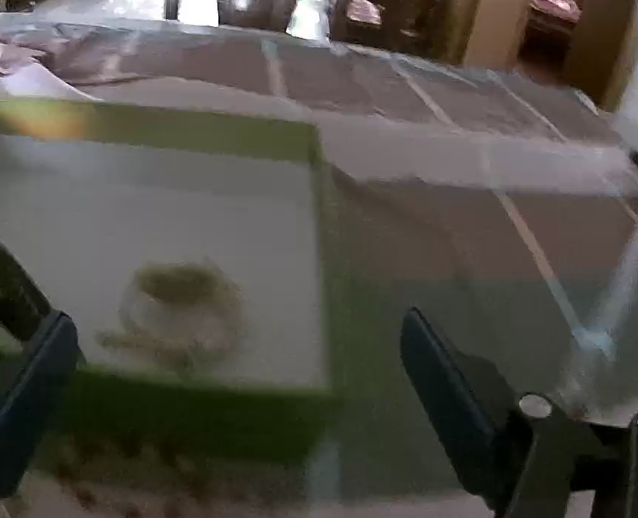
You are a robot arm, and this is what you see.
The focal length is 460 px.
Next, the distance between point <346, 309> and the green box near <70, 132>.

Around 23.3 cm.

Tell me which of the black watch near <7, 285> and the green box near <70, 132> is more distant from the lens.

Looks like the green box.

Tell me how far into the scene point <381, 37> sits, measured from the camera.

It's about 238.8 cm away.

Along the viewing direction, how far away is point <268, 34>?

Its depth is about 66.9 cm.

please estimate depth for point <129, 177>

About 30.5 cm.

What is the distance between the black watch near <7, 285> and point <381, 37>, measured point to point?

About 258.2 cm, straight-line.

Which is further into the scene, point <618, 206> or point <437, 387>?

Point <618, 206> is farther.

